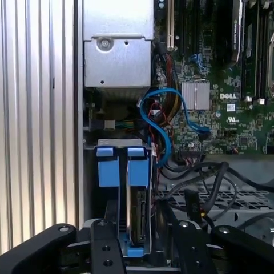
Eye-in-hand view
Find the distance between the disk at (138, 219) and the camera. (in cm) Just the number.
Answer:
23.6
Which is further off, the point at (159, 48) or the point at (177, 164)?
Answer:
point at (177, 164)
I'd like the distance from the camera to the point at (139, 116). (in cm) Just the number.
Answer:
32.0
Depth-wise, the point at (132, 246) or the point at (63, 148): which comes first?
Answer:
point at (132, 246)
